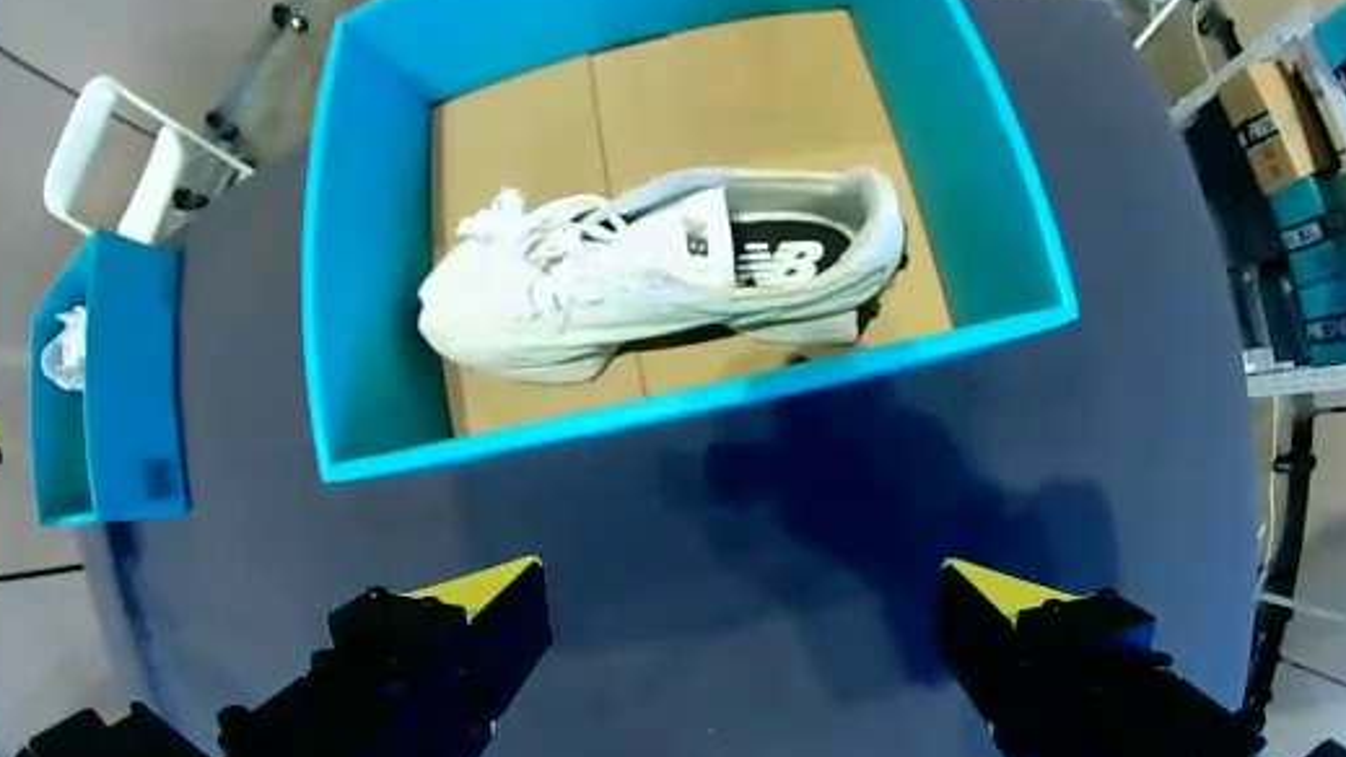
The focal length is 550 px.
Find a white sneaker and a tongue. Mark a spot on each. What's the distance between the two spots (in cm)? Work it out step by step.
White sneaker: pixel (548, 289), depth ≈ 25.6 cm
Tongue: pixel (683, 237), depth ≈ 25.5 cm
Difference across the image ≈ 7.1 cm
Depth difference = 25.6 - 25.5 = 0.1 cm
Straight-line distance = √(difference across the image² + depth difference²) = √(7.1² + 0.1²) = 7.1 cm
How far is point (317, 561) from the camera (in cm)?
34.1
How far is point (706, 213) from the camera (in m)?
0.252
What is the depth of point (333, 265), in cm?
23.7
